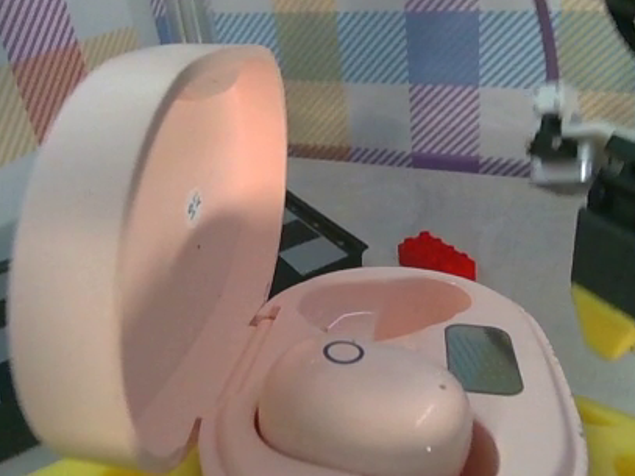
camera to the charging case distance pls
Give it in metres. 0.066
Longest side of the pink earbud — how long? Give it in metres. 0.022
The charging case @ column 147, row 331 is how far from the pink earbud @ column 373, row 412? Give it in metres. 0.026
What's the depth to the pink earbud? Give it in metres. 0.060
